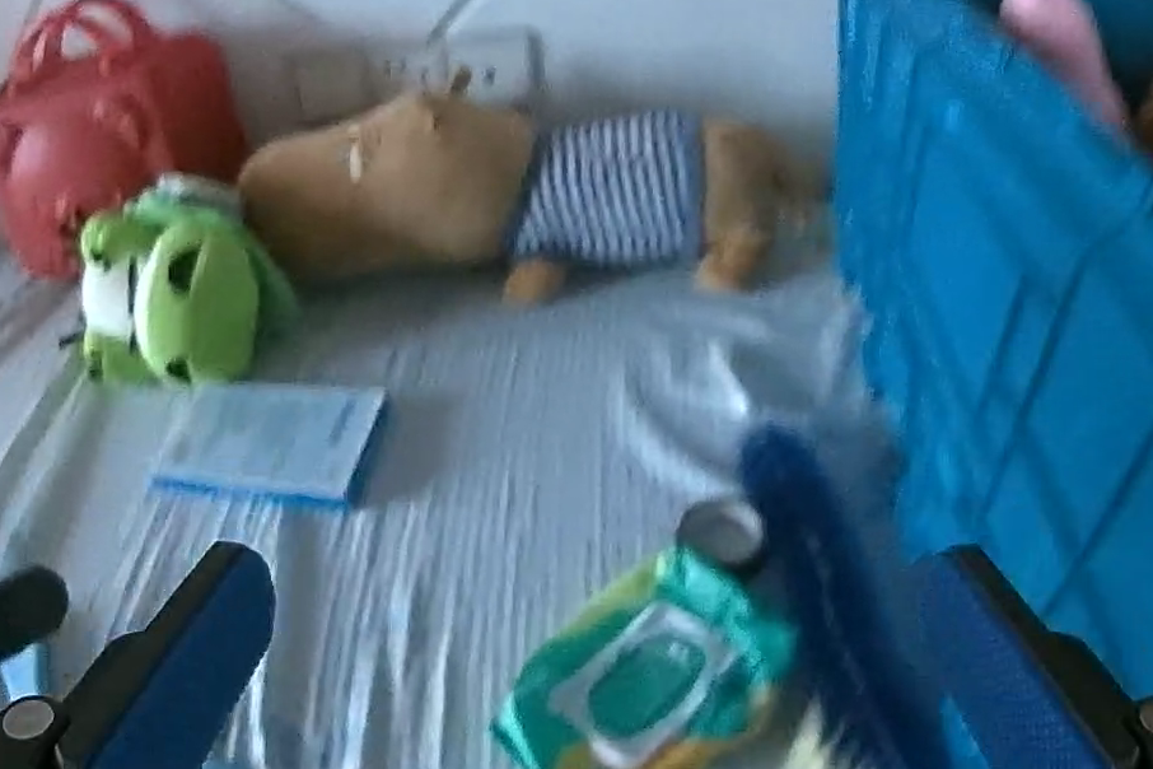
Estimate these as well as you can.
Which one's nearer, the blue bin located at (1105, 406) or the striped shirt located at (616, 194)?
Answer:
The blue bin
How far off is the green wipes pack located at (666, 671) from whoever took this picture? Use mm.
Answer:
364 mm
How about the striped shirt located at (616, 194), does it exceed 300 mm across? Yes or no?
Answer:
No
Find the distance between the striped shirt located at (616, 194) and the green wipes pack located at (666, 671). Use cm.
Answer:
37.2 cm
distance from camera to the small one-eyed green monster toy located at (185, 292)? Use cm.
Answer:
52.8 cm
